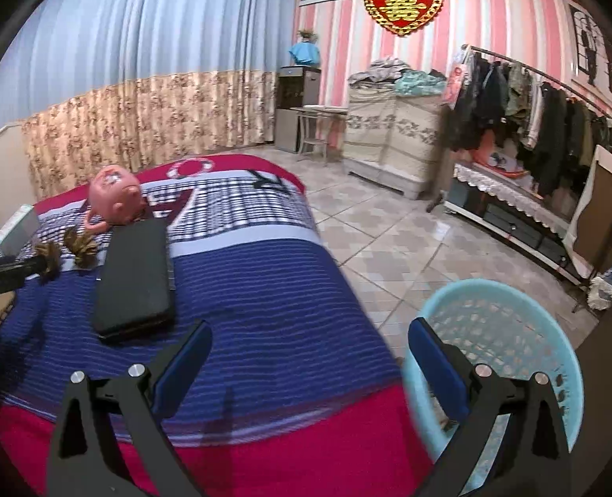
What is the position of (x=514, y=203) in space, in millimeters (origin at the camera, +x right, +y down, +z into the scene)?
(1482, -322, 1237)

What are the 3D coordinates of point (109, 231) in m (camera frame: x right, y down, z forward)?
(-0.267, -0.024, 0.250)

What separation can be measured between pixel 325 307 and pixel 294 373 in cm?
6.6

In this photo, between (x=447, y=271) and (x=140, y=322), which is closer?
(x=140, y=322)

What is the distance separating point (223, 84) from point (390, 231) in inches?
90.07

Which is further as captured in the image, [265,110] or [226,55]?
[265,110]

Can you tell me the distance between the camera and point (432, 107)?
1.338 meters

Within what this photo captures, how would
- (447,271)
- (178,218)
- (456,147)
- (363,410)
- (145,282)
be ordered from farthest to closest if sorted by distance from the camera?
(456,147), (447,271), (178,218), (145,282), (363,410)

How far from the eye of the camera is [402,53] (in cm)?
159.1

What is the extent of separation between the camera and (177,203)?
1.041 feet

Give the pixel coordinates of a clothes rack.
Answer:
[545, 108]

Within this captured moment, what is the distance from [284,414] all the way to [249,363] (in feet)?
0.142

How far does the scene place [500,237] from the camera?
4.608 ft

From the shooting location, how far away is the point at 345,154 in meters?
2.016

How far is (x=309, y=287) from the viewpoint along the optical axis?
213mm

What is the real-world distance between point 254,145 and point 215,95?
84.0 centimetres

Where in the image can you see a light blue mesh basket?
[486, 284]

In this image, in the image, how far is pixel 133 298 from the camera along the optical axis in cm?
16.2

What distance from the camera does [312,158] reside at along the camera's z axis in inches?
97.00
